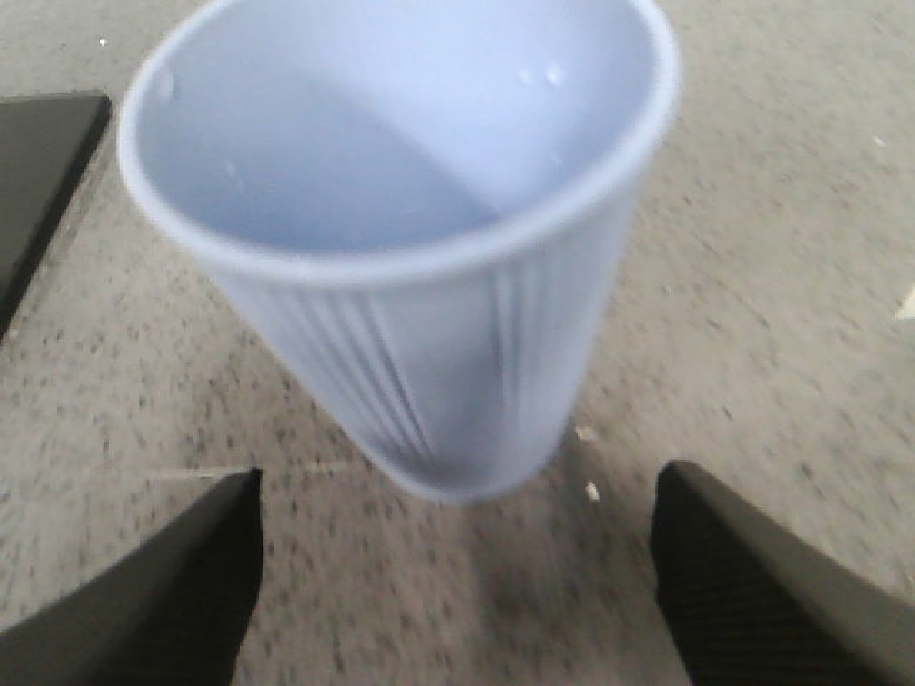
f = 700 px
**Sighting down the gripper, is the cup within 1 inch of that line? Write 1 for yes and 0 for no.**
0

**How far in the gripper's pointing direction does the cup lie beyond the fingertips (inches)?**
3 inches from the fingertips.

